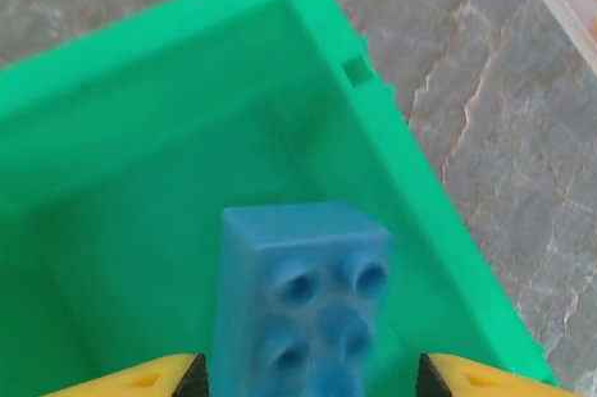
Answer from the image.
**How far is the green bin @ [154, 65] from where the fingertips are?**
81 mm

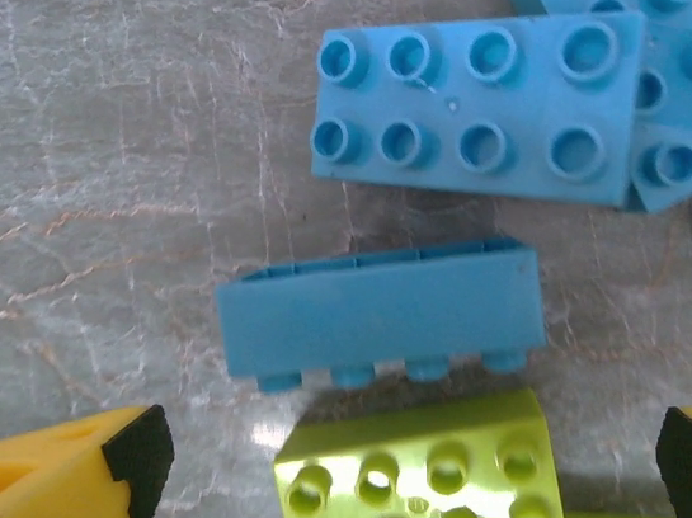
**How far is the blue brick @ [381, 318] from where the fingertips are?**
22 mm

